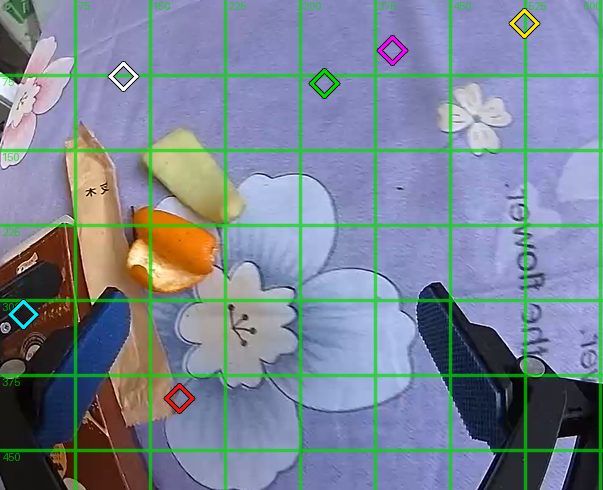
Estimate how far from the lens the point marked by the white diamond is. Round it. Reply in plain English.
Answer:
0.25 m from the camera.
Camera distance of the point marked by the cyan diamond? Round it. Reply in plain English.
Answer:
0.12 m from the camera.
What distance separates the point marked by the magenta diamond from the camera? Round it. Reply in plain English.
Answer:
I'd estimate 0.19 m.
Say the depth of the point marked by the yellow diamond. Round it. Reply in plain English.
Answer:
Close to 0.17 m.
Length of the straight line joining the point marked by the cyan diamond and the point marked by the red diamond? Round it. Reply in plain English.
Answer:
Roughly 0.09 m.
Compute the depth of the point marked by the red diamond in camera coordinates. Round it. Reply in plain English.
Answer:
Approximately 0.18 m.
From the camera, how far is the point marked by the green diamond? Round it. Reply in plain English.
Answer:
Close to 0.20 m.
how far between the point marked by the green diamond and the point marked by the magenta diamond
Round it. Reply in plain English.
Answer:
About 0.05 m, straight-line.
